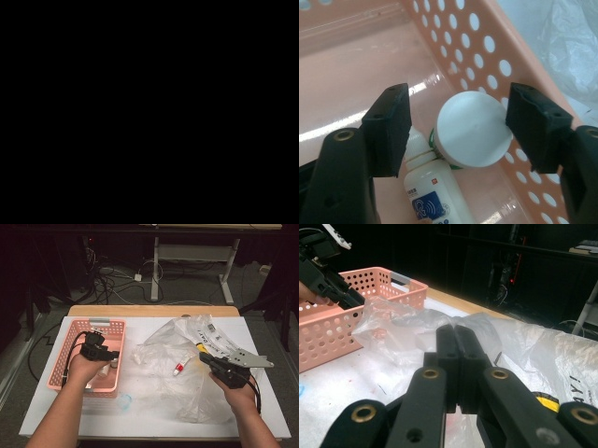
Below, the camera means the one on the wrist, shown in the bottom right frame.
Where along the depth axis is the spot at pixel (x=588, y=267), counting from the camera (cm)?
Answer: 139.7 cm.
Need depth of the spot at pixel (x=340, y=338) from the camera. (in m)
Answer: 0.320 m.
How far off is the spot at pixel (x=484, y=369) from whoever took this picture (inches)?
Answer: 3.2 in.
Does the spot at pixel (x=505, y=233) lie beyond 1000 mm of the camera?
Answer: Yes.
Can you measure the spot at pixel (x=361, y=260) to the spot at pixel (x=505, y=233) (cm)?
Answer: 119.0 cm.
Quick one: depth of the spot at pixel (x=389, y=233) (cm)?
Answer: 138.8 cm.
